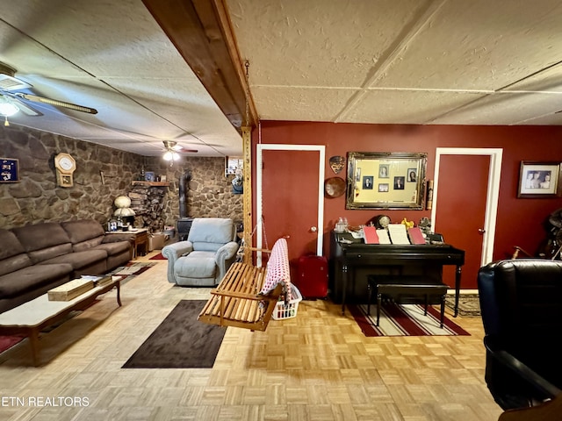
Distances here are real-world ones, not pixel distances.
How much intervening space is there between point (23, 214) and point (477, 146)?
6459 mm

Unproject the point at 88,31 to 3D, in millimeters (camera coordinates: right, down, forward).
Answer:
(-1075, -1002, 1267)

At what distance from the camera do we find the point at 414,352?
2.08 m

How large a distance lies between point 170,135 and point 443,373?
4491 mm

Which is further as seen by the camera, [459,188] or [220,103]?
[459,188]

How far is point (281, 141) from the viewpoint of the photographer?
3012 mm

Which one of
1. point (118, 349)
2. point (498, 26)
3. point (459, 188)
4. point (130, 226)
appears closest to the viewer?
point (498, 26)

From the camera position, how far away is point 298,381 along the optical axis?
1.74 meters

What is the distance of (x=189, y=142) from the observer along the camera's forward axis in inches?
173

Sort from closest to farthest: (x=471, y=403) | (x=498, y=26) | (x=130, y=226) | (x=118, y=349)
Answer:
1. (x=498, y=26)
2. (x=471, y=403)
3. (x=118, y=349)
4. (x=130, y=226)

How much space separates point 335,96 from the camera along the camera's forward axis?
7.04 feet

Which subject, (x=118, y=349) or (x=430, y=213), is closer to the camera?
(x=118, y=349)

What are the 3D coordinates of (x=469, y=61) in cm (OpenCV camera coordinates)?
(128, -101, 154)

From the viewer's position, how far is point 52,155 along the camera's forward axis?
3699mm

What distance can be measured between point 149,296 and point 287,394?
2360 millimetres

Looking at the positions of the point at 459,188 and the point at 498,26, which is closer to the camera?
the point at 498,26

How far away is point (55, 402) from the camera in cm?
155

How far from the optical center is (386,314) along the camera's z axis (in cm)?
272

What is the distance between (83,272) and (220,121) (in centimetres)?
300

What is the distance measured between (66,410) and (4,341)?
133 cm

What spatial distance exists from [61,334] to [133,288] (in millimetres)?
1105

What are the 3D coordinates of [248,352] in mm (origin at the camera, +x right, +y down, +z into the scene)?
(-290, 1285, 2057)

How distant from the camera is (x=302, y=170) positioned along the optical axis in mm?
3066
